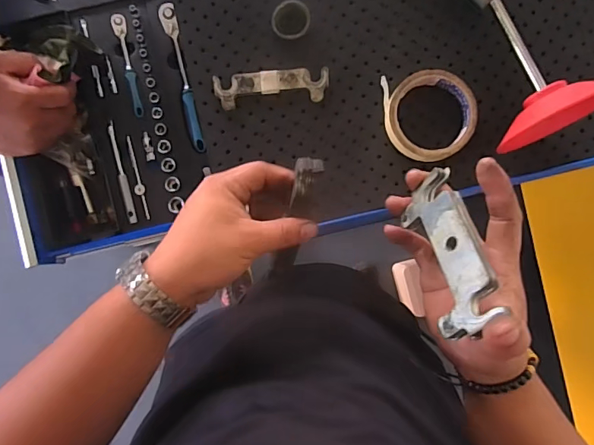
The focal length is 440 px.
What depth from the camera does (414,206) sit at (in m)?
0.348

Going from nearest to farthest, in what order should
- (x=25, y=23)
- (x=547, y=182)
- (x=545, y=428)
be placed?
(x=545, y=428), (x=25, y=23), (x=547, y=182)

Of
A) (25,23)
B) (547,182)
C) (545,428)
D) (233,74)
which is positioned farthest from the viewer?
(547,182)

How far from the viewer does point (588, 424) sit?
0.745 meters

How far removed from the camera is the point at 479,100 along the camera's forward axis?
476 millimetres

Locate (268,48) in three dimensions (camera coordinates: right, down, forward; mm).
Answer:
(-31, -185, 478)

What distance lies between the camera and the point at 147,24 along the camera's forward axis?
56.0 centimetres

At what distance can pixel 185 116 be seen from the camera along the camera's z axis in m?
0.554

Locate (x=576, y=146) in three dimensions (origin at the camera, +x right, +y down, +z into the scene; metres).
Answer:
(0.300, -0.081, 0.478)

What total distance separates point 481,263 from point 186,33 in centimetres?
38.5

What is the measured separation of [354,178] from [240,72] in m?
0.166

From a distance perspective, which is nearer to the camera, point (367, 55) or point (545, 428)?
point (545, 428)

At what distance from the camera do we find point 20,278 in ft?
6.100

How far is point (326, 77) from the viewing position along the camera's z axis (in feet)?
1.546

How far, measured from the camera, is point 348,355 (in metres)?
0.347

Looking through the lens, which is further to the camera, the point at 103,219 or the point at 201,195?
the point at 103,219

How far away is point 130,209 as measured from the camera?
21.53 inches

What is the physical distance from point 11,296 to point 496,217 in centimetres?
208.4

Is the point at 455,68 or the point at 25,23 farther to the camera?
the point at 25,23

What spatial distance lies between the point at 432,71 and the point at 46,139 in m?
0.428

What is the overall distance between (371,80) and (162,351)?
345 millimetres

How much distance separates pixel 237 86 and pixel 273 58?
50 millimetres

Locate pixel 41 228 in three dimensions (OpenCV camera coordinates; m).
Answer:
(-0.315, 0.009, 0.535)
